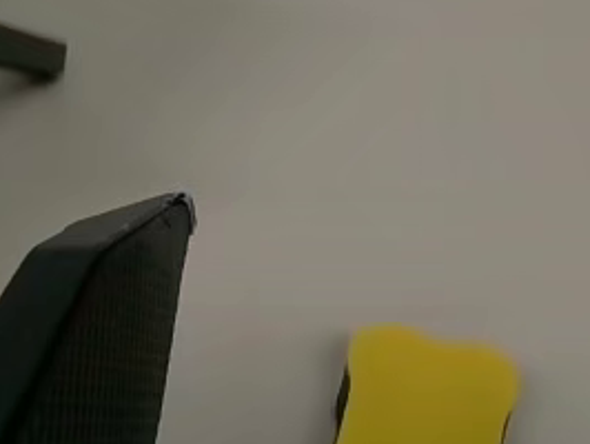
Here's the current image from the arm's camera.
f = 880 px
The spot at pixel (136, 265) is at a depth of 0.09 meters.
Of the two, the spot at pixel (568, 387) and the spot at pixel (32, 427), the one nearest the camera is the spot at pixel (32, 427).
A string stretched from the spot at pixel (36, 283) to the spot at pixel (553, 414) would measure 0.16 meters.
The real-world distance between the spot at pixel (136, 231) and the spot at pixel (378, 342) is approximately 0.12 meters.
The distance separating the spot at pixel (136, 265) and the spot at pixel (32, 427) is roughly 0.02 meters.
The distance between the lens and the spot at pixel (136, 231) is 0.09 meters.
